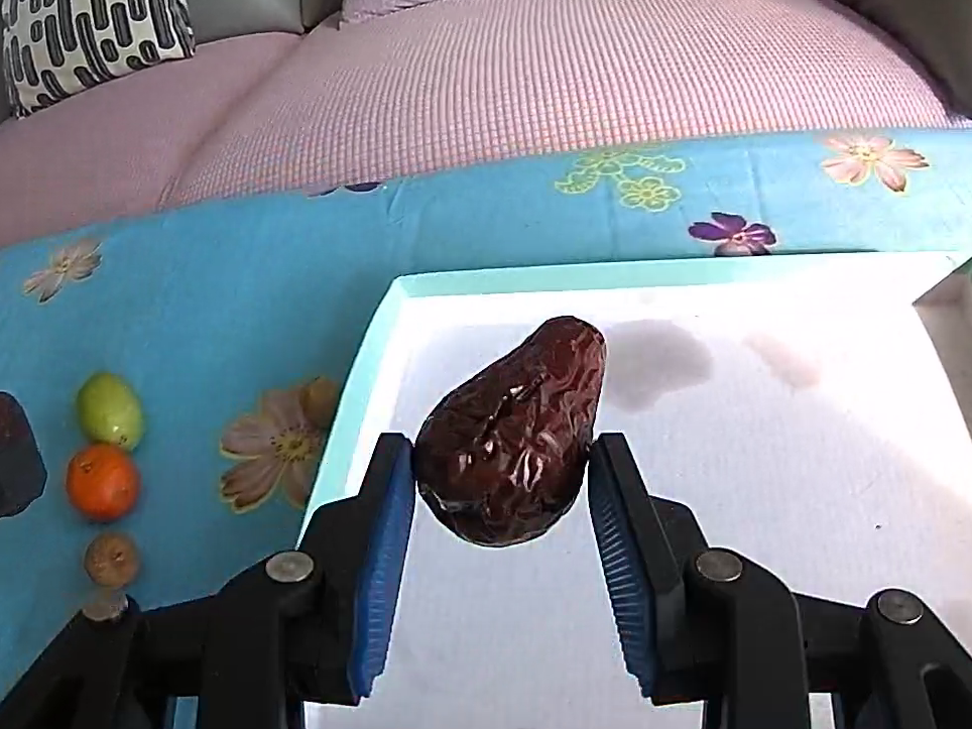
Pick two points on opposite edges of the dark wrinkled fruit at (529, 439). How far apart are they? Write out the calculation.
Actual span ≈ 3.2 cm
Opposite edges: (479, 373), (574, 499)
Span in the image = √((574 − 479)² + (499 − 373)²) = 158 px
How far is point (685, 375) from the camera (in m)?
0.258
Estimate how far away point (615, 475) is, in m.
0.105
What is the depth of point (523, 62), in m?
0.516
